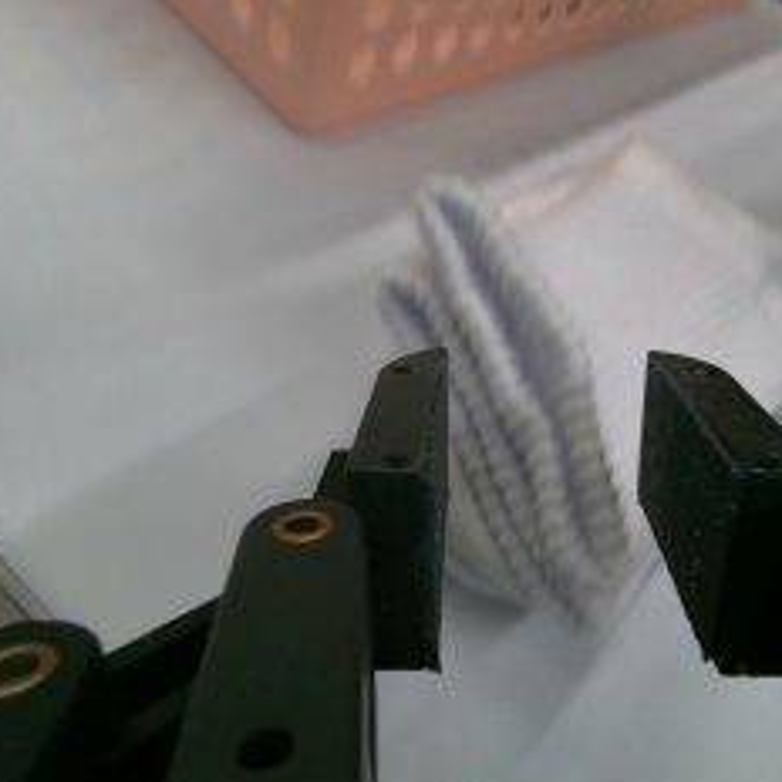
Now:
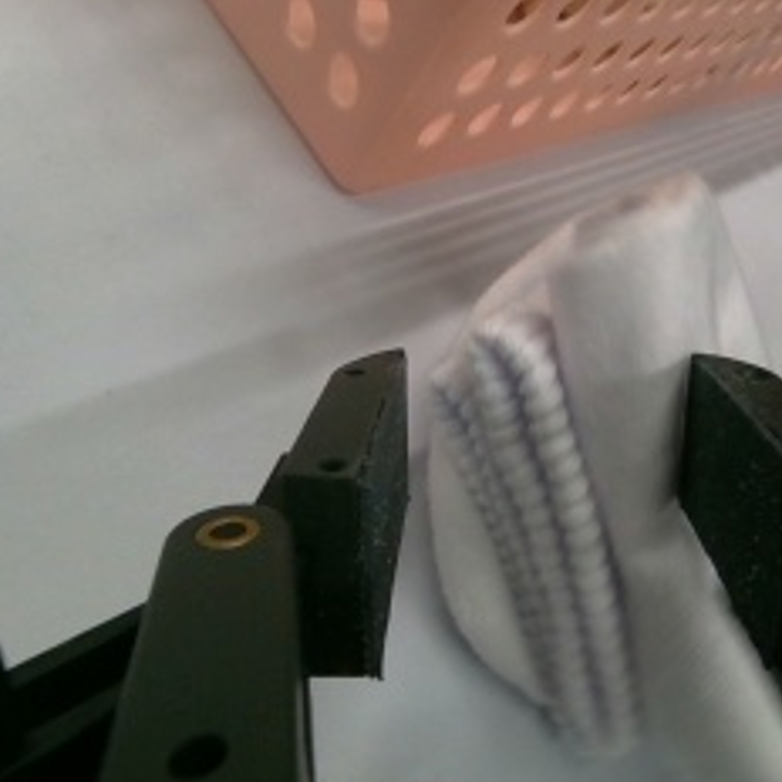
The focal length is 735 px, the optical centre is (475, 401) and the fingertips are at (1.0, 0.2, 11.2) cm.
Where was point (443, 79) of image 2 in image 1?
[350, 16]
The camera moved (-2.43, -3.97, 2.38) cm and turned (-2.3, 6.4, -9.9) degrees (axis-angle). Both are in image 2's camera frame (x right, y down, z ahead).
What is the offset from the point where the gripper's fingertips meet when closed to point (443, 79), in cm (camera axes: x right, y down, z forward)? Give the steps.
Match in image 1: (350, 16)
Lens distortion: small
With the camera's turn undone = (350, 16) rotated by (2.3, -6.4, 9.9) degrees = (335, -55)
Disparity in y = -55 − 79 = -134 px
Pixels from centre = -55 − 401 = -456 px
Depth = (focal length × move down − pixels from centre × move ahead) / disparity = (735 × (-3.97) − (-456) × 2.38) / (-134) = (-2917.95 − (-1085.28)) / (-134) = -1832.67 / (-134) = 13.7 cm
Right of the camera = (x − centre x) × depth / focal length = (443 − 475) × 13.7 / 735 = -0.6 cm
Down from the camera = (y − centre y) × depth / focal length = (79 − 401) × 13.7 / 735 = -6.0 cm
From the fingertips = (right, down, depth) − fingertips = (-0.6, -6.0, 13.7) − (1.0, 0.2, 11.2) = (-1.6, -6.2, 2.5) cm
Would closing now pinch that exact spot? no
